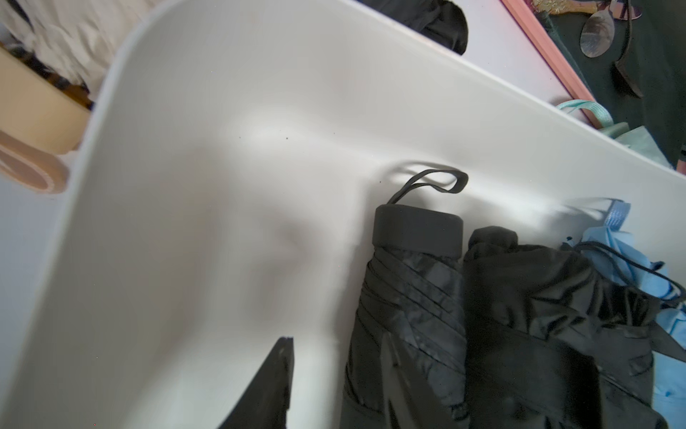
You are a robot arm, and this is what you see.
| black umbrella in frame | 1. |
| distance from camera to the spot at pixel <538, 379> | 0.12 m. |
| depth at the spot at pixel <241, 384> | 0.13 m. |
